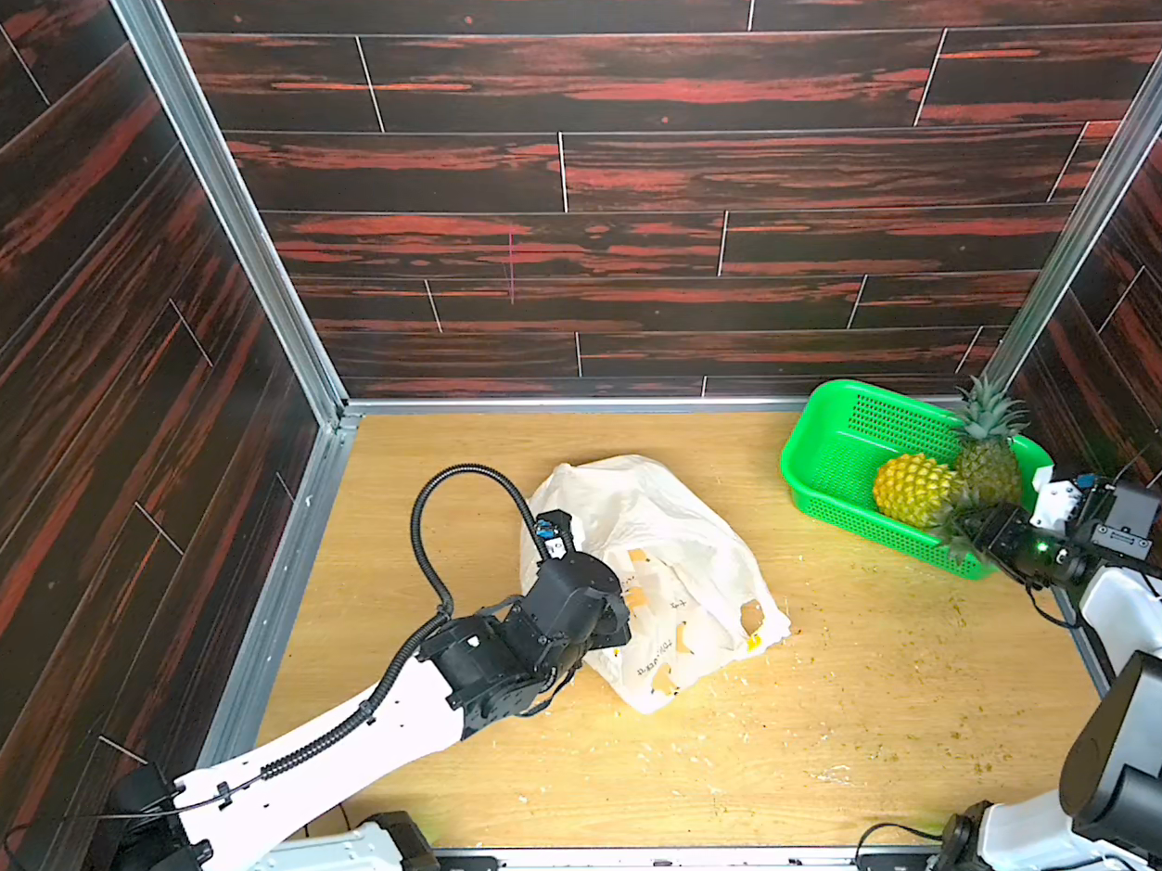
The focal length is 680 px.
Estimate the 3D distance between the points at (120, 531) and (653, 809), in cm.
68.5
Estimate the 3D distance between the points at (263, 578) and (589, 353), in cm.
63.7
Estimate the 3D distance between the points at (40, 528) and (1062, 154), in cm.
126.4
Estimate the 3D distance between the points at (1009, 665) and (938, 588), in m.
0.136
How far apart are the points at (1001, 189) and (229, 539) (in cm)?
118.4
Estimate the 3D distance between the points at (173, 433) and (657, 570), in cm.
65.1
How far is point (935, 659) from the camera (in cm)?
93.3
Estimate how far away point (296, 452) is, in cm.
116.2
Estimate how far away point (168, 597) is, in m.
0.833
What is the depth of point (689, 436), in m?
1.194
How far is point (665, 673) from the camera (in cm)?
87.0
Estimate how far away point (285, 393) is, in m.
1.132
